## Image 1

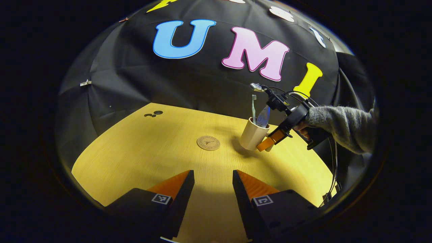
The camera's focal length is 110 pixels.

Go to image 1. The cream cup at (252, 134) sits 340 mm from the camera.
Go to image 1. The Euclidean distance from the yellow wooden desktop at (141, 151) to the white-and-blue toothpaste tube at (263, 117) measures 423 mm.
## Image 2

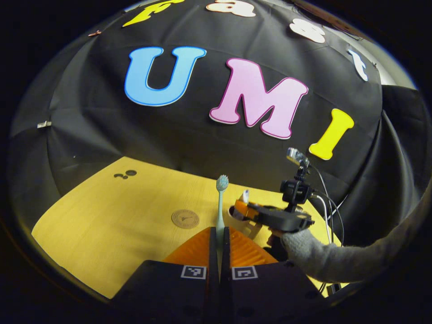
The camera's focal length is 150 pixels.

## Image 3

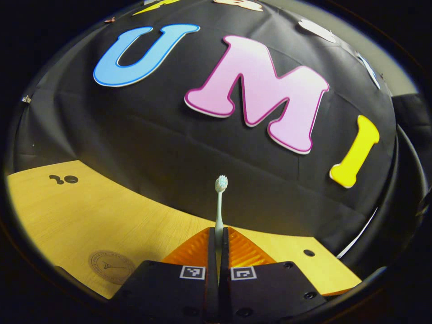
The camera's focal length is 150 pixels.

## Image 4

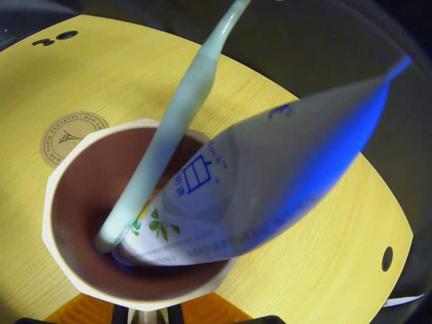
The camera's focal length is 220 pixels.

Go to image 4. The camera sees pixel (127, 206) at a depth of 74 mm.
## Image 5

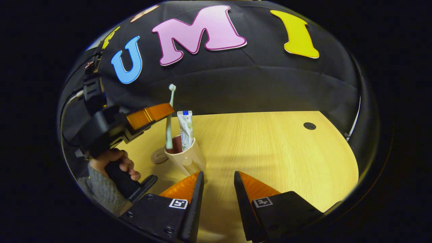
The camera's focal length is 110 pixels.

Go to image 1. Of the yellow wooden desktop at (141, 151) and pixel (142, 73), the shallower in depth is the yellow wooden desktop at (141, 151).
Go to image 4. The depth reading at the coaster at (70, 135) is 215 mm.
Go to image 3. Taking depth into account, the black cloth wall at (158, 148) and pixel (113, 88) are 260 mm apart.
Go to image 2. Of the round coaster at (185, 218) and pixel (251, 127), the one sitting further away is pixel (251, 127).
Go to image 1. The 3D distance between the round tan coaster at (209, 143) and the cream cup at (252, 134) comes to 171 mm.
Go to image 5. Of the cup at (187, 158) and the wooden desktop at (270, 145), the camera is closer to the cup.
